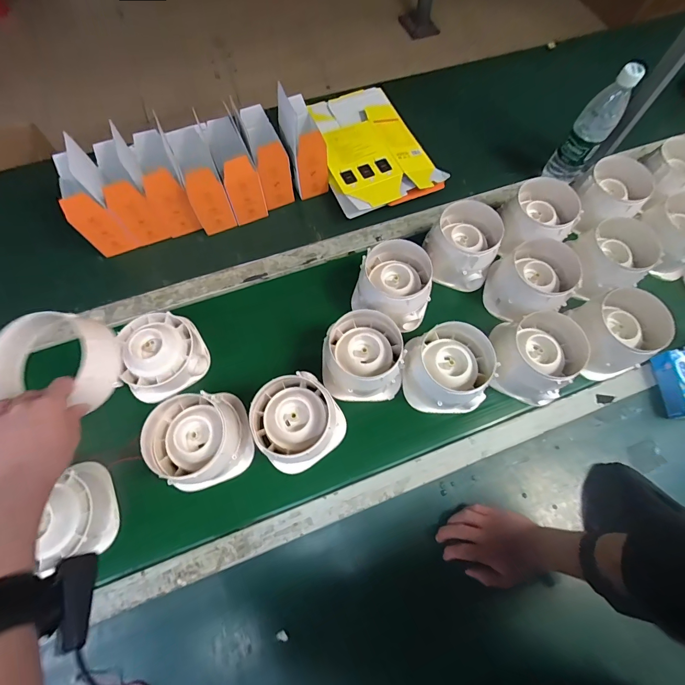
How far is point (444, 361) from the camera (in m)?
0.540
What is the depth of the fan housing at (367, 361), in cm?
59.9
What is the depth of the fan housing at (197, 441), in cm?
53.4
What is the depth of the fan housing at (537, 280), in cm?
64.7
